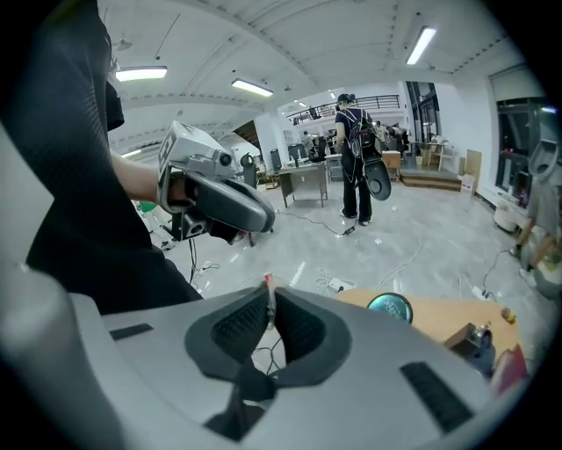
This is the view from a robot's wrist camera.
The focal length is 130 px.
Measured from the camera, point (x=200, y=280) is 136.4 centimetres away.
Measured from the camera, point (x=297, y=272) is 123.8 centimetres away.
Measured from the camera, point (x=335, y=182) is 360.1 centimetres away.
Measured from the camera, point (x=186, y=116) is 249.4 centimetres away.
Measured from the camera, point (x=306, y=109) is 351.8 centimetres away.
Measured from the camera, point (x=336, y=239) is 150.8 centimetres away.
